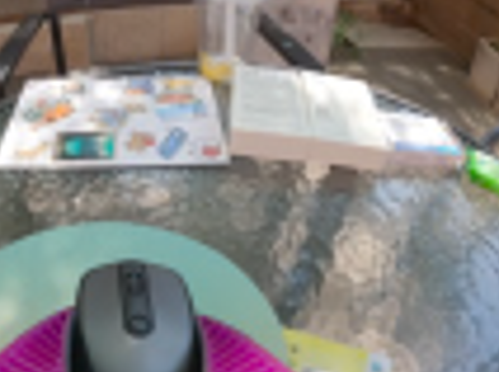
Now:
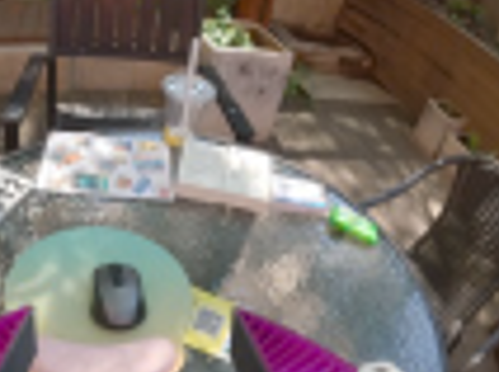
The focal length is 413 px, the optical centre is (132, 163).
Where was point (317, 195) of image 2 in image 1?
[444, 135]
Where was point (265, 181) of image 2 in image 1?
[372, 118]
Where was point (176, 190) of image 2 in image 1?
[230, 145]
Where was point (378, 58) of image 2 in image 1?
[419, 2]
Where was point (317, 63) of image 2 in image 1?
[358, 12]
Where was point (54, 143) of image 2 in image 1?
[30, 95]
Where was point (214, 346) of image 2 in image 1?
out of view
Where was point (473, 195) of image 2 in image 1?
out of view
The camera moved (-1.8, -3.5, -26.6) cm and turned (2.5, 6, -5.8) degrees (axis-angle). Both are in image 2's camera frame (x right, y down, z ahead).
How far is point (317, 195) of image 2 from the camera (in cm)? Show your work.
Match in image 1: (444, 135)
Lens distortion: too large to triangulate
Estimated depth ≈ 64.6 cm
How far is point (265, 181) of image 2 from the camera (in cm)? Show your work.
Match in image 1: (372, 118)
Lens distortion: too large to triangulate
Estimated depth ≈ 64.4 cm
